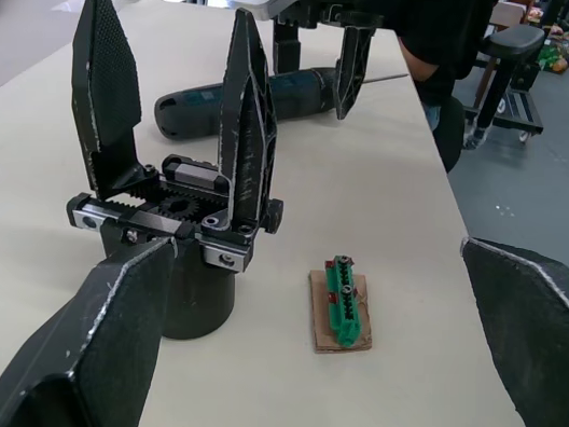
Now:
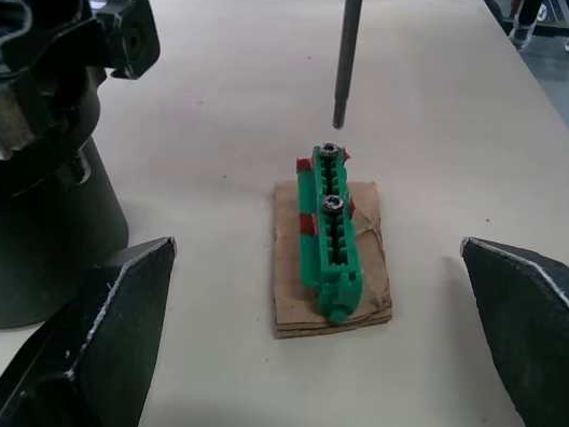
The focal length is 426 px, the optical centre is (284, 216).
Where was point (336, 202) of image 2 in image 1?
[349, 288]
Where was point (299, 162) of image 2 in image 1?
[326, 262]
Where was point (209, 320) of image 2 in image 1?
[283, 343]
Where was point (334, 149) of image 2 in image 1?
[347, 258]
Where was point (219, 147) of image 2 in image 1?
[276, 245]
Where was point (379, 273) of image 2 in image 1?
[366, 325]
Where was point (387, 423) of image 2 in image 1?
[368, 393]
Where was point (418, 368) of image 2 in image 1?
[382, 371]
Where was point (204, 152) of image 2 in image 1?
[267, 248]
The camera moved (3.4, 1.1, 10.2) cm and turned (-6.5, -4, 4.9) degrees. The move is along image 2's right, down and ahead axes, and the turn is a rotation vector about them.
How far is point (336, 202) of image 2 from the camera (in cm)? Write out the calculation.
Match in image 1: (349, 288)
Lens distortion: small
Without the rotation = (349, 288) rotated by (6.5, 4, -4.9) degrees = (383, 233)
Disparity in x = 383 - 336 = 47 px
Pixels from centre = 383 - 284 = 99 px
Depth = (focal length * move right - pixels from centre * move ahead) / disparity = (426 * 3.4 - 99 * 10.2) / 47 = (1448.4 - 1009.8) / 47 = 438.6 / 47 = 9.3 cm
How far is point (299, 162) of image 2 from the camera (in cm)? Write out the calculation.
Match in image 1: (326, 262)
Lens distortion: small
Without the rotation = (326, 262) rotated by (6.5, 4, -4.9) degrees = (358, 209)
Disparity in x = 358 - 299 = 59 px
Pixels from centre = 358 - 284 = 74 px
Depth = (focal length * move right - pixels from centre * move ahead) / disparity = (426 * 3.4 - 74 * 10.2) / 59 = (1448.4 - 754.8) / 59 = 693.6 / 59 = 11.8 cm
